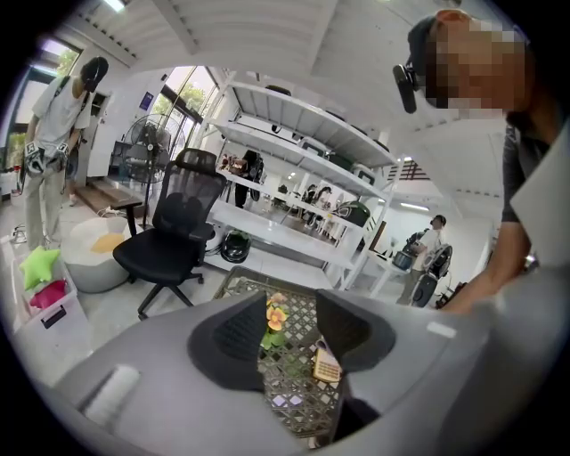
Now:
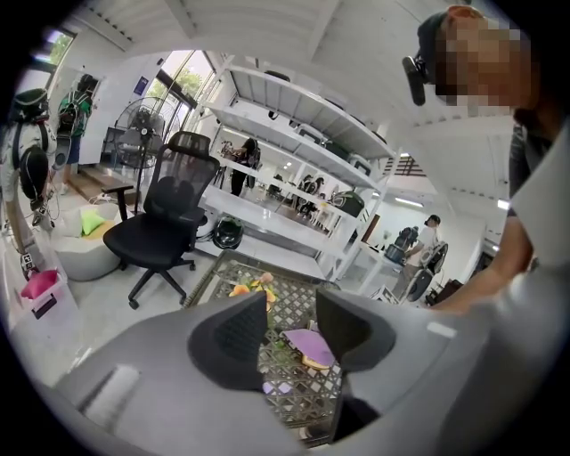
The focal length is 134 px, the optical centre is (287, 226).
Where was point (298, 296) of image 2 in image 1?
[307, 311]
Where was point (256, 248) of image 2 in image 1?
[262, 260]
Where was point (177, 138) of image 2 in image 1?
[184, 155]
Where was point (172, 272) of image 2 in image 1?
[181, 286]
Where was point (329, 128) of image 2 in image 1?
[332, 139]
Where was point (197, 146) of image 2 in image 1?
[203, 163]
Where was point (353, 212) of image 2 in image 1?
[359, 222]
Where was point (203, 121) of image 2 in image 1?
[208, 137]
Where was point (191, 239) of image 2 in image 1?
[199, 253]
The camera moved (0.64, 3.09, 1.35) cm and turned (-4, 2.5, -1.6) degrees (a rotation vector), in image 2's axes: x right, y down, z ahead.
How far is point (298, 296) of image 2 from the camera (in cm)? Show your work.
Match in image 1: (307, 311)
Lens distortion: too large to triangulate
Estimated depth ~ 51.9 cm
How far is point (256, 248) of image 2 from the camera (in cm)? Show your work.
Match in image 1: (262, 260)
Lens distortion: small
Without the rotation = (262, 260) rotated by (4, -2.5, 1.6) degrees = (256, 250)
Disparity in y = 250 - 248 = 2 px, too small to triangulate
Estimated depth ~ 164.3 cm
